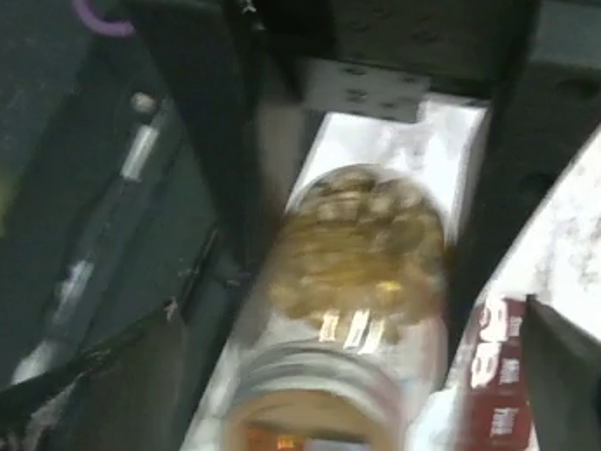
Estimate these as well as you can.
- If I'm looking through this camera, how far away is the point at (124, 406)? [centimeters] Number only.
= 11.7
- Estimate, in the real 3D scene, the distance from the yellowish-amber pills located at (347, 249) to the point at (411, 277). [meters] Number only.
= 0.017
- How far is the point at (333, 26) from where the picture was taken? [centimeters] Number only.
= 15.3
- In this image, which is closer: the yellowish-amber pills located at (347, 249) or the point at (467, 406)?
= yellowish-amber pills located at (347, 249)
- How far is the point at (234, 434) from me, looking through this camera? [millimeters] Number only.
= 139
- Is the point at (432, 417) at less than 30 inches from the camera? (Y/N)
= Y
